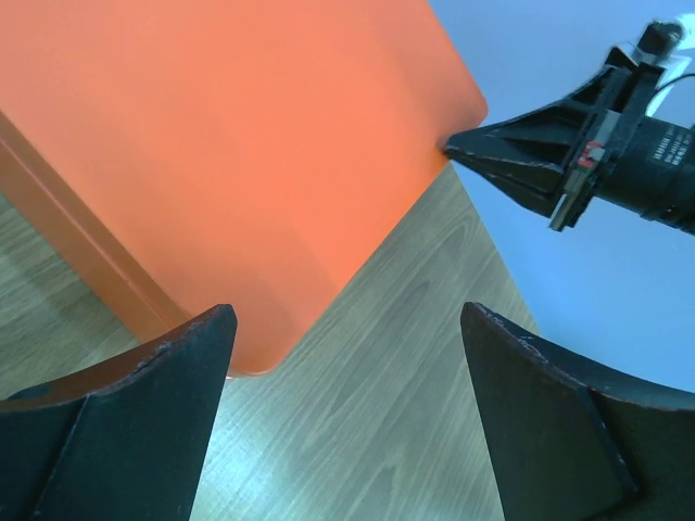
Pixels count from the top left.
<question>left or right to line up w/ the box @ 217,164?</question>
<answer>left</answer>
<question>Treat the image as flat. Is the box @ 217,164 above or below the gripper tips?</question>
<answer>above</answer>
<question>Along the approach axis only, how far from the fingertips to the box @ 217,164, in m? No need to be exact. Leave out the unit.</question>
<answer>0.07</answer>
